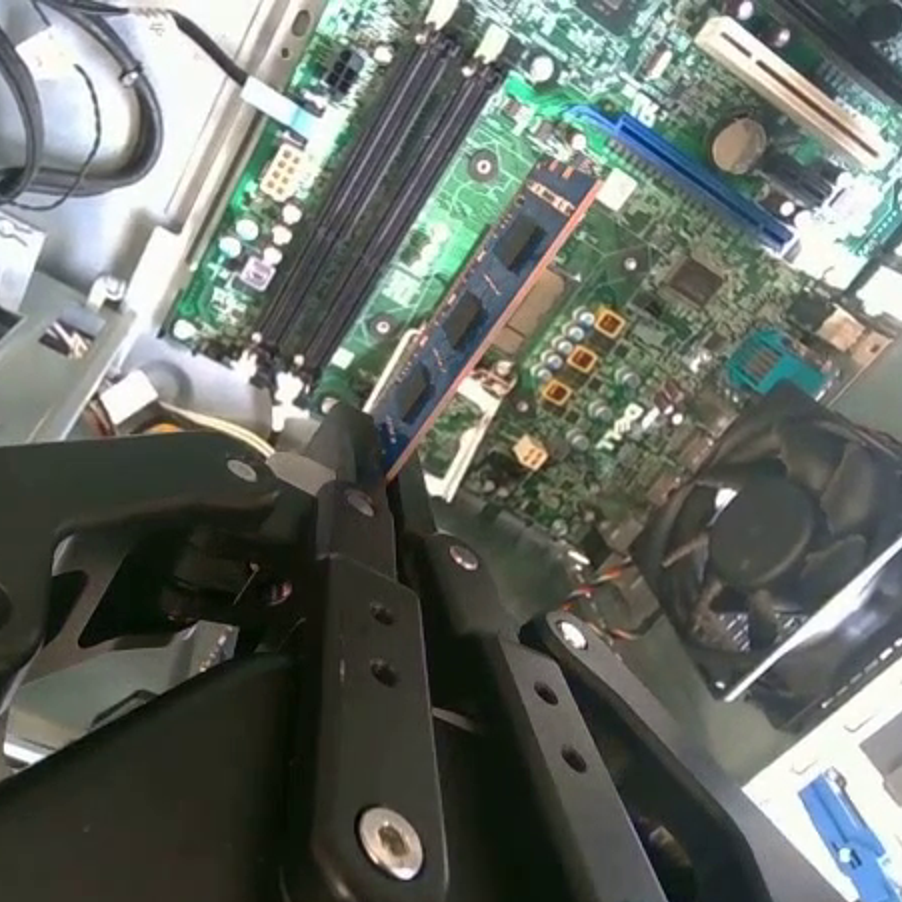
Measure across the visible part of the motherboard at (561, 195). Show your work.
Real size: about 25.1 cm
Edge pixels: (300, 62), (875, 356)
Size in the image = sqrt((875 - 300)^2 + (356 - 62)^2) = 646 px
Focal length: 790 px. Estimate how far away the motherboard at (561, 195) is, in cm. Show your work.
Depth = focal length * real size / size in the image = 790 * 25.1 / 646 = 30.7 cm
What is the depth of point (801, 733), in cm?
25.1
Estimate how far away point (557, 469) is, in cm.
37.5
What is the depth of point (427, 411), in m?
0.138
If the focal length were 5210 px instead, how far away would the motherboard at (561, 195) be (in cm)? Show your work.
Depth = focal length * real size / size in the image = 5210 * 25.1 / 646 = 202.4 cm
